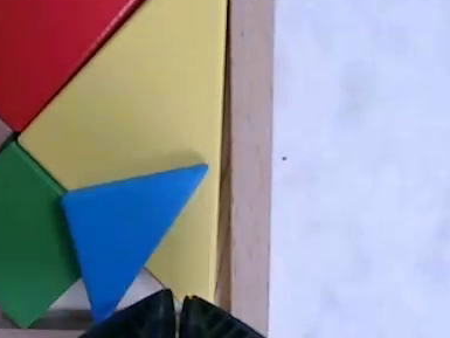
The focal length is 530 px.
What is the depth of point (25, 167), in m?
0.12
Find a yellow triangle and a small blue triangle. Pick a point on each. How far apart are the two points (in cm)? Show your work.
Yellow triangle: pixel (140, 111), depth ~ 11.8 cm
Small blue triangle: pixel (120, 220), depth ~ 12.2 cm
Difference in the image plane ~ 2.5 cm
Depth difference = 12.2 - 11.8 = 0.4 cm
Total distance = sqrt(difference in the image plane**2 + depth difference**2) = sqrt(2.5**2 + 0.4**2) = 2.5 cm
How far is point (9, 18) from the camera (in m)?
0.11
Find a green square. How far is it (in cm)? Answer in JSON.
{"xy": [4, 234], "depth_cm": 12.8}
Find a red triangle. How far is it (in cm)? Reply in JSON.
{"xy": [14, 15], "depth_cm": 11.3}
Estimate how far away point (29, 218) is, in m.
0.13
